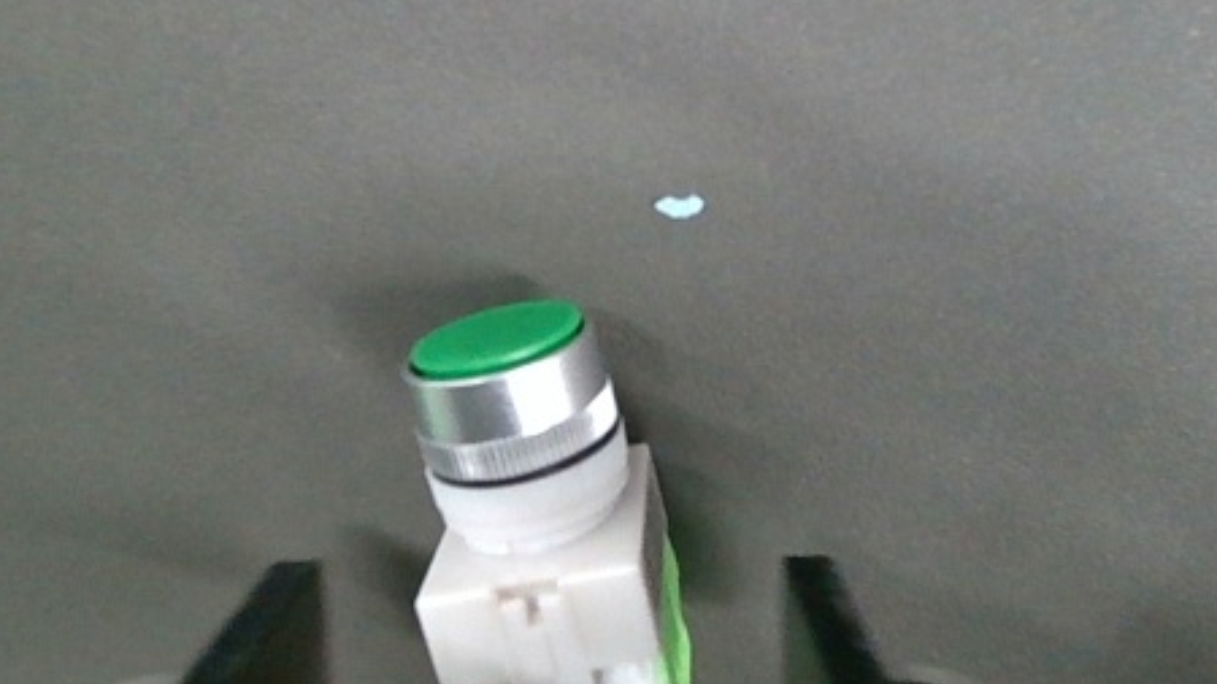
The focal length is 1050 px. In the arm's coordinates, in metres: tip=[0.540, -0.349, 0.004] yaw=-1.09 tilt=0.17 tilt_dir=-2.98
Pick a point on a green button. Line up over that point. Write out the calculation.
Green button: pixel (542, 547)
Where the gripper would land: (556, 648)
Gap right in the image ≈ 0.001 m
Gap up in the image ≈ 0.029 m
Image right, in the arm's axes = (cos(yaw), sin(yaw)) = (cos(-1.09), sin(-1.09)) = (0.462, -0.887)
Image up, in the arm's axes = (-sin(yaw), cos(yaw)) = (0.887, 0.462)
Move = gap right · image right + gap up · image up = 0.001 · (0.462, -0.887) + 0.029 · (0.887, 0.462) = (0.026, 0.013) m
New position = tip + move = (0.540, -0.349) + (0.026, 0.013) = (0.566, -0.336) m
Length of the move = √(0.026² + 0.013²) = 0.029 m
Lined up already (within 0.02 m)? 0.029 ≥ 0.02, so no
